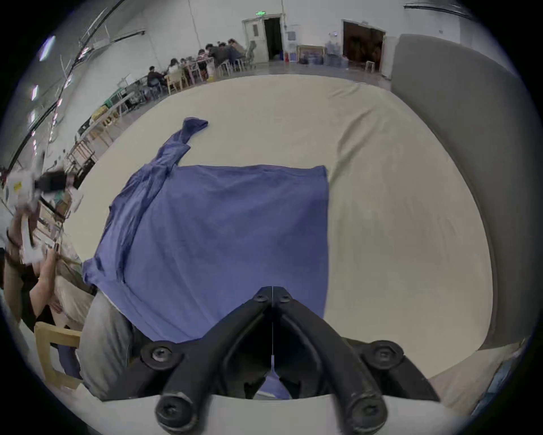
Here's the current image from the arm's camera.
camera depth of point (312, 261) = 0.223 m
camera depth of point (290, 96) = 0.558 m
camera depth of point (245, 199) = 0.289 m
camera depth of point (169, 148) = 0.413 m
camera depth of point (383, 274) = 0.198 m
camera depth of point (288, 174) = 0.311 m
